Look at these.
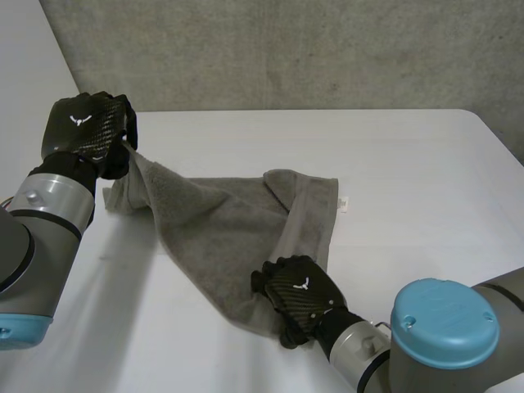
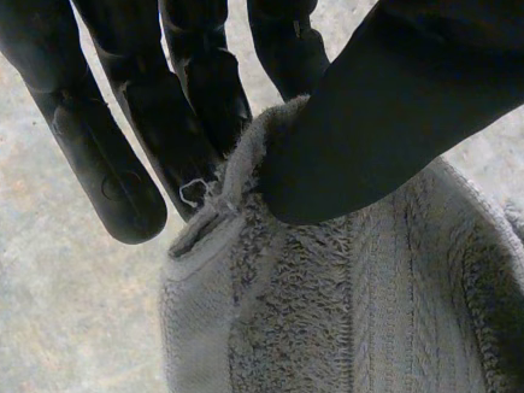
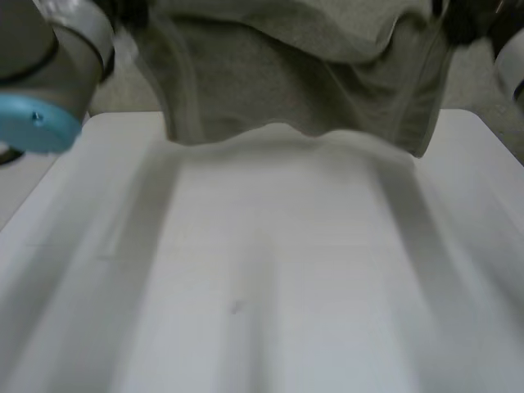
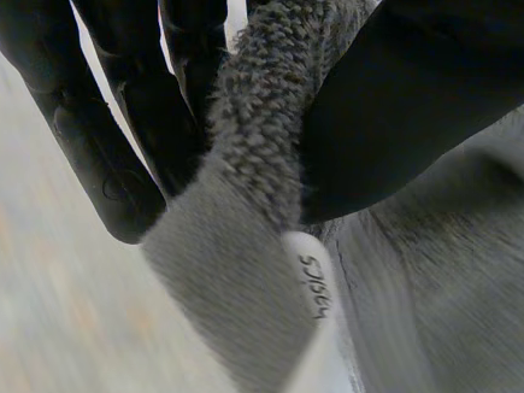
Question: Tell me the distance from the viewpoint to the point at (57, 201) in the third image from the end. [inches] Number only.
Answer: 25.5

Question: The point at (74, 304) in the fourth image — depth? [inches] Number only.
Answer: 20.7

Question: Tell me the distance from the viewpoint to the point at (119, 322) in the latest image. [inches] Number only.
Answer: 20.8

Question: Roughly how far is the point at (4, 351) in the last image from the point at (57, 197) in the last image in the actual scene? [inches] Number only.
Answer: 7.1

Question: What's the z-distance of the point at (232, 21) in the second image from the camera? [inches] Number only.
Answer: 27.7

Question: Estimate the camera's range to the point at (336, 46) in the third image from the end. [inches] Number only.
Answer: 28.5

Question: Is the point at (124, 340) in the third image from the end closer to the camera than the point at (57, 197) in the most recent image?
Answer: no

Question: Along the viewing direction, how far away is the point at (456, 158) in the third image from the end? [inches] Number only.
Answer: 29.0

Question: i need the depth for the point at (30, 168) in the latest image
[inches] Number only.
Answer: 21.9

